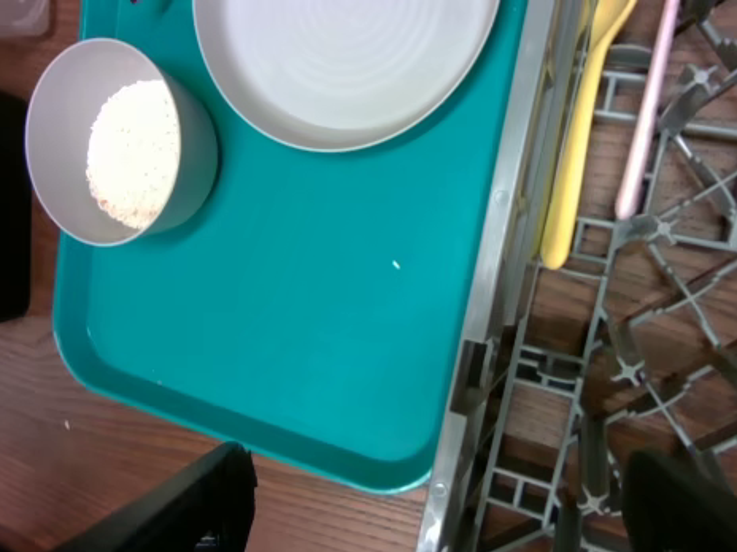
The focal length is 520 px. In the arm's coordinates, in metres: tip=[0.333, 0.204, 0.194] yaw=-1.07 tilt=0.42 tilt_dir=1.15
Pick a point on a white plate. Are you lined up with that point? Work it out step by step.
White plate: pixel (334, 70)
Where the gripper would land: (529, 318)
Offset right in the picture: about -0.117 m
Offset up in the picture: about 0.138 m
Picture right, in the arm's axes = (cos(yaw), sin(yaw)) = (cos(-1.07), sin(-1.07)) = (0.480, -0.877)
Picture up, in the arm's axes = (-sin(yaw), cos(yaw)) = (0.877, 0.480)
Move = offset right * picture right + offset up * picture up = -0.117 * (0.480, -0.877) + 0.138 * (0.877, 0.480) = (0.065, 0.169) m
Goal = tip + move = (0.333, 0.204) + (0.065, 0.169) = (0.398, 0.373) m
Distance to move = sqrt(0.065^2 + 0.169^2) = 0.181 m
Lined up (within 0.02 m)? 0.181 >= 0.02, so no
